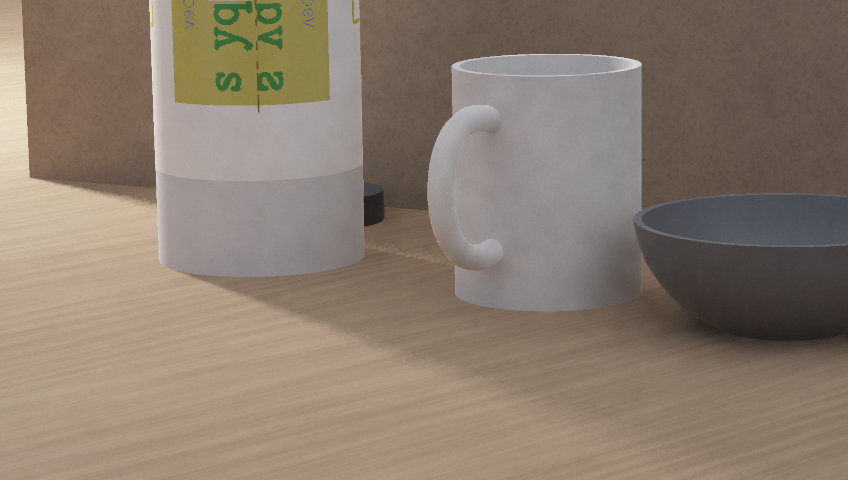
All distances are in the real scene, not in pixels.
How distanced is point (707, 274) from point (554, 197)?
3.54 inches

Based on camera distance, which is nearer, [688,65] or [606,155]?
[606,155]

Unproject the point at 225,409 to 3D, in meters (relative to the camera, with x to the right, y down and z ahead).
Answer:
(-0.065, 0.056, 0.852)

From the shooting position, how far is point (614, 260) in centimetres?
99.8

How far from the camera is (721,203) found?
100.2 centimetres

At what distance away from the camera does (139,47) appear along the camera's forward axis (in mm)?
1283

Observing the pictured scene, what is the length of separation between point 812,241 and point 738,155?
13.9 cm

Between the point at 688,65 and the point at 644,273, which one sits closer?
the point at 644,273

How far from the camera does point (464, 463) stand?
0.78 meters

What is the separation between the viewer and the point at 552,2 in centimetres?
116.5

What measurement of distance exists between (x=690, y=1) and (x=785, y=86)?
57 millimetres

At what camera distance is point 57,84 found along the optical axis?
131.2cm

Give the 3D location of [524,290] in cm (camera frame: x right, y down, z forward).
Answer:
(3.8, 1.9, 99.2)

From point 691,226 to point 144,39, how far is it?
38.5 centimetres

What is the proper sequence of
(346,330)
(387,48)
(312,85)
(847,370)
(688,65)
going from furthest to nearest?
(387,48) → (688,65) → (312,85) → (346,330) → (847,370)

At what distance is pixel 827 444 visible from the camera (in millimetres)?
796

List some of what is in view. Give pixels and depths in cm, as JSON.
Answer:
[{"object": "bowl", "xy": [750, 273], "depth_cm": 90.6}]

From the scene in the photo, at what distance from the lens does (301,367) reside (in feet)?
2.98
